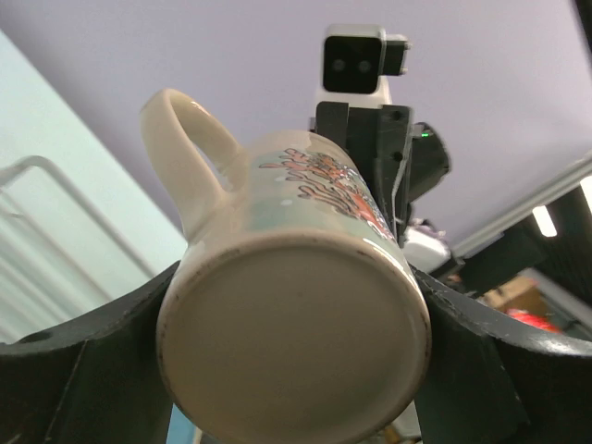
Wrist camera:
Query: If you measured from the camera, would pixel (210, 351) or pixel (447, 106) be closer?
Result: pixel (210, 351)
Query: Pixel (345, 40) is less than 500 mm from camera, true? Yes or no?
Result: yes
Query: Next: pixel (283, 96) or pixel (234, 296), which is closer to the camera?
Result: pixel (234, 296)
Query: how far away is pixel (546, 92) from the camera in this shot
Give it in mm.
Result: 799 mm
Query: What's the 3D distance pixel (234, 296) to pixel (283, 96) in mm?
Result: 719 mm
Query: What's the distance to pixel (72, 41) from the camera position in mm?
Result: 675 mm
Query: I'd like to know the distance between pixel (447, 106) and pixel (345, 40). Give it in mm.
Result: 635 mm
